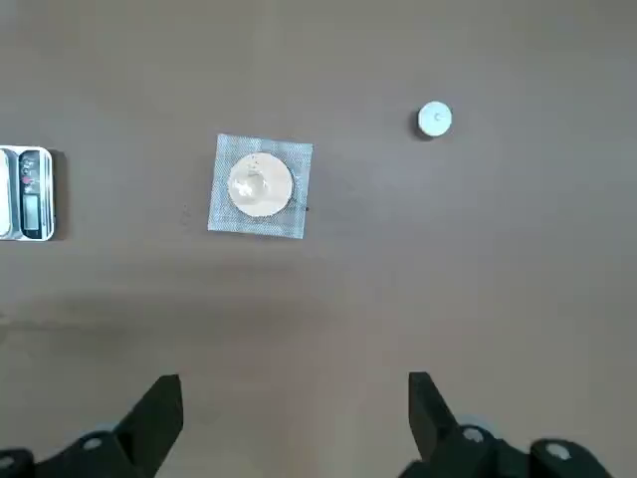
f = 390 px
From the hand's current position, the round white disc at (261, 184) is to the left.
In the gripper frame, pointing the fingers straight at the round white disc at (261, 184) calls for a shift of 2.7 in to the left and 3.4 in up.
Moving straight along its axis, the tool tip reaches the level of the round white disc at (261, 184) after 14.1 in.
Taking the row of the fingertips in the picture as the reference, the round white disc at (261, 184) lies above it.
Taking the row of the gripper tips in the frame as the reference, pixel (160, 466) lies below it.
